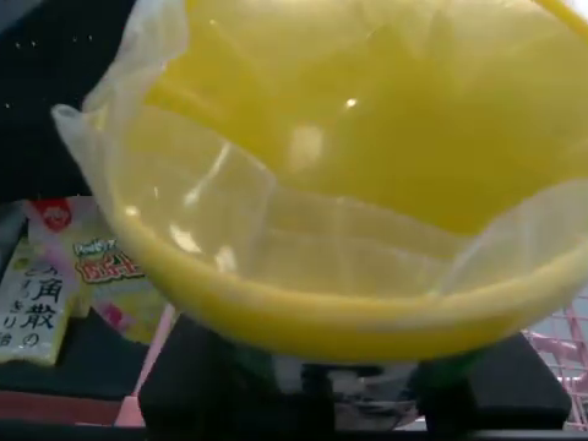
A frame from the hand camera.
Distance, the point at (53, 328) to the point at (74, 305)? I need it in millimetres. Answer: Estimated: 38 millimetres.
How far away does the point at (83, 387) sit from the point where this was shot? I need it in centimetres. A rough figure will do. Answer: I'd say 48 centimetres.
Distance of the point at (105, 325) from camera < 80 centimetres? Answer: Yes.
